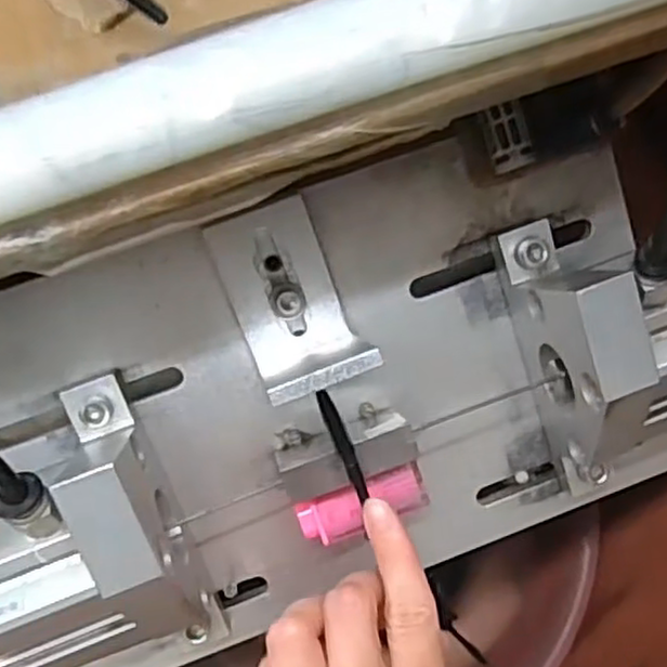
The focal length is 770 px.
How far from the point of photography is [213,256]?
283 mm

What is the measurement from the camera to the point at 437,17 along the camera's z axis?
20.1cm

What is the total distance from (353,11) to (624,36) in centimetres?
7.5

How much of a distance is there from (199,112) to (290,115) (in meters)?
0.023

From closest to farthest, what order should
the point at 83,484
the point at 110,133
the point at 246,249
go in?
the point at 110,133, the point at 83,484, the point at 246,249

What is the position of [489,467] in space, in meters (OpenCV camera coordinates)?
(0.064, 0.055, 0.309)

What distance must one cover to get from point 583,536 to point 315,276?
32.1 cm

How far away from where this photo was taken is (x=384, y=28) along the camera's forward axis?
0.659 ft

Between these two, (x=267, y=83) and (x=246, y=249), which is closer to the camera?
(x=267, y=83)

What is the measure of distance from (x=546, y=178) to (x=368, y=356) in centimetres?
11.7

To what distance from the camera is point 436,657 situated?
239 millimetres

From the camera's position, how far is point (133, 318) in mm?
286

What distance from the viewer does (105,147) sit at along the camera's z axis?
0.198 metres

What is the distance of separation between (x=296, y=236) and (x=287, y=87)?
8.9cm

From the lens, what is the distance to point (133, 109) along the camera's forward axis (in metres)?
0.198

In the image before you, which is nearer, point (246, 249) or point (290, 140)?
point (290, 140)

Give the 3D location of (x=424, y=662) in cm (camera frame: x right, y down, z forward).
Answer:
(2.9, 10.5, 23.6)

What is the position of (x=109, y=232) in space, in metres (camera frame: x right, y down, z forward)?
(-0.059, -0.026, 0.212)

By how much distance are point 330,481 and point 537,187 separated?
137mm

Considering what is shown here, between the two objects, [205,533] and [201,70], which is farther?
[205,533]

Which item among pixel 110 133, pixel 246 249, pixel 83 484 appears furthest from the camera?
pixel 246 249

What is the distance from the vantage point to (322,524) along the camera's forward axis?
27.9 cm

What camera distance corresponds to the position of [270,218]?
28.4 cm
